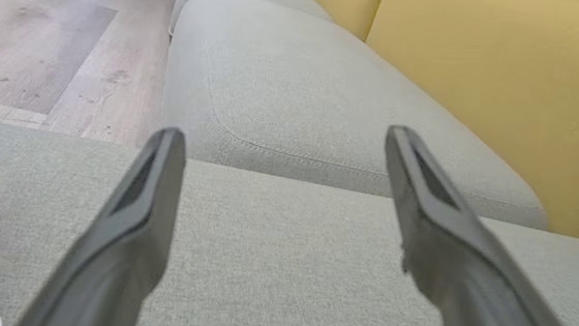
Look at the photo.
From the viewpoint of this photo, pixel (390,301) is 339 mm away.
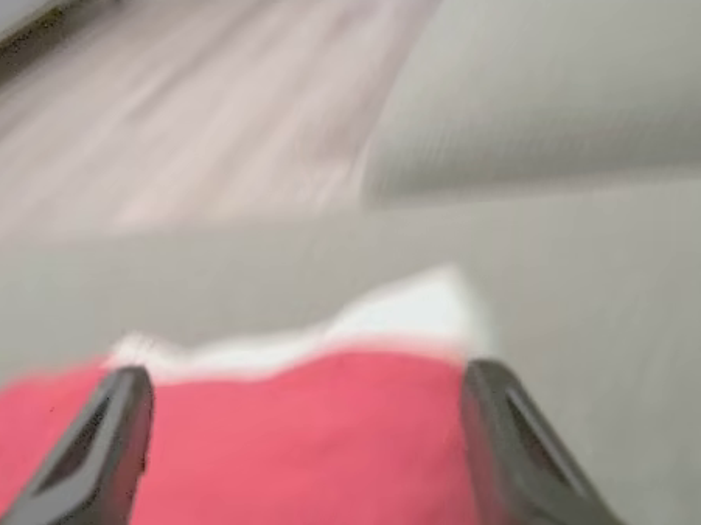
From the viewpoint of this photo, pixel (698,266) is 261 mm away.
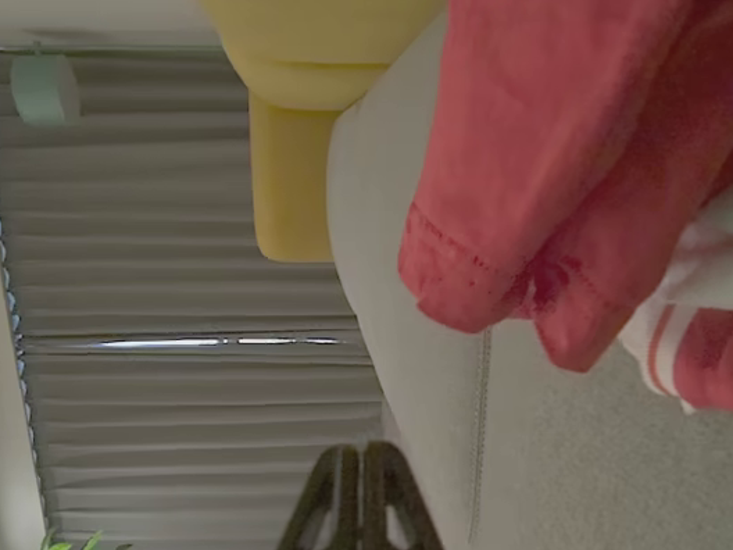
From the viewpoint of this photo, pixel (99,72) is 3559 mm away.
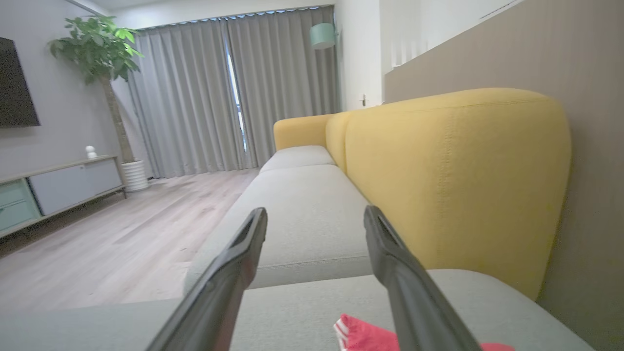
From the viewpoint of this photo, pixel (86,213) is 2272 mm away.
